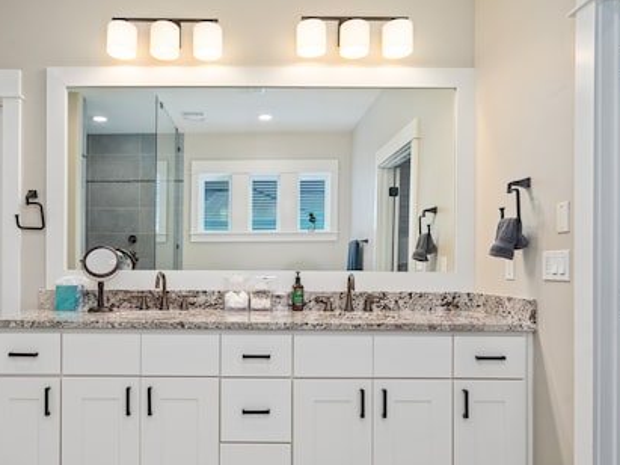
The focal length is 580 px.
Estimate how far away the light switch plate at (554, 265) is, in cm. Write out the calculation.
Edges: (556, 249), (556, 281)
Real size ≈ 11.8 cm
Size in pixels = 281 − 249 = 32 px
Depth = focal length × real size / size in pixels = 580 × 11.8 / 32 = 213.9 cm
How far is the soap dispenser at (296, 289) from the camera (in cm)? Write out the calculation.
Edges: (297, 271), (297, 311)
Real size ≈ 19.7 cm
Size in pixels = 311 − 271 = 40 px
Depth = focal length × real size / size in pixels = 580 × 19.7 / 40 = 285.6 cm
